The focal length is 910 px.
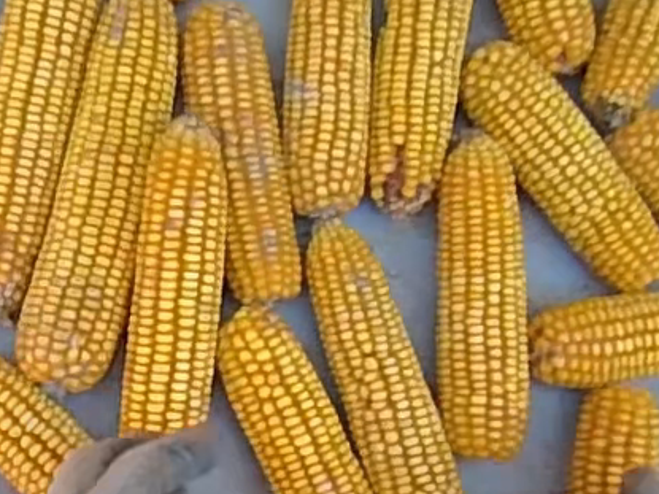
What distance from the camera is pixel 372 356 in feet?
1.504

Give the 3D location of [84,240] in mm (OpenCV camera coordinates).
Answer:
(-120, -2, 436)

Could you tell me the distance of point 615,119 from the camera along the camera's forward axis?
1.697 ft

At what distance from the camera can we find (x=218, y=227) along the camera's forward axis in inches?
17.36

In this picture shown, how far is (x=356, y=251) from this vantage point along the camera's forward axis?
18.56 inches

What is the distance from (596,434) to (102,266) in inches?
10.43

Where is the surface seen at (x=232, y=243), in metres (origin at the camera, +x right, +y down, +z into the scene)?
(-0.050, 0.000, 0.459)

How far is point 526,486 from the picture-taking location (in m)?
0.501

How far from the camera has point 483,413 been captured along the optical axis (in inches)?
18.10

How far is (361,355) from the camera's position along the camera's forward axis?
0.459 meters

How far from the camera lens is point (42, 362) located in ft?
1.390

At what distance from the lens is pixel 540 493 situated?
502 millimetres

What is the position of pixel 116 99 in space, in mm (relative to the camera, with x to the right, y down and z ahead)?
(-108, -72, 454)
